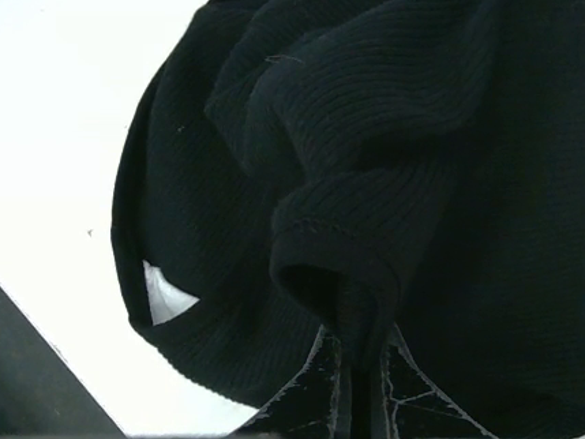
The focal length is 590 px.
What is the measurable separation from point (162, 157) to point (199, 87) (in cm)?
2.2

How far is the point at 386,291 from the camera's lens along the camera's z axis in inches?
4.51

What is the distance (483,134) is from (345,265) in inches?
2.04

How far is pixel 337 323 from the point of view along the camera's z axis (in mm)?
125

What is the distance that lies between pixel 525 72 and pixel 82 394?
0.531ft

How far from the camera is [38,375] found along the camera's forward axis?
0.644 ft

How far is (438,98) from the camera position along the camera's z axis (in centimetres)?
12.7

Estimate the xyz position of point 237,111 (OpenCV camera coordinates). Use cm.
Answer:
(-1.3, -2.7, 15.7)

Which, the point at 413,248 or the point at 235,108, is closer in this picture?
the point at 413,248

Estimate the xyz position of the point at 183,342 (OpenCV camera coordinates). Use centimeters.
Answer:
(-3.1, 3.5, 17.2)

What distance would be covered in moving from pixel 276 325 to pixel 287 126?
0.060 meters

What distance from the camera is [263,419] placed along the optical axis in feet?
0.280

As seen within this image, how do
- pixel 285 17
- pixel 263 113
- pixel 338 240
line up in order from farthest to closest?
1. pixel 285 17
2. pixel 263 113
3. pixel 338 240

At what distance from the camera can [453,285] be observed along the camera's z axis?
0.149m

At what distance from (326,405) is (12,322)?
14.5 centimetres

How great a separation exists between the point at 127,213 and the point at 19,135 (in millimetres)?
44

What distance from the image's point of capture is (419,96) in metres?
0.125

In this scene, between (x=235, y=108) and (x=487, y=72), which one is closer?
(x=487, y=72)

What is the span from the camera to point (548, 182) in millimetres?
141

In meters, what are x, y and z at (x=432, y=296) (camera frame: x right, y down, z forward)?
(0.037, 0.020, 0.150)

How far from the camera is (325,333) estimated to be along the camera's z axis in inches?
5.08

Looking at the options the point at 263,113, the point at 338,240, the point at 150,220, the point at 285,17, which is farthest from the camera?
the point at 150,220

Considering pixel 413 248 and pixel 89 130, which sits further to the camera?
pixel 89 130
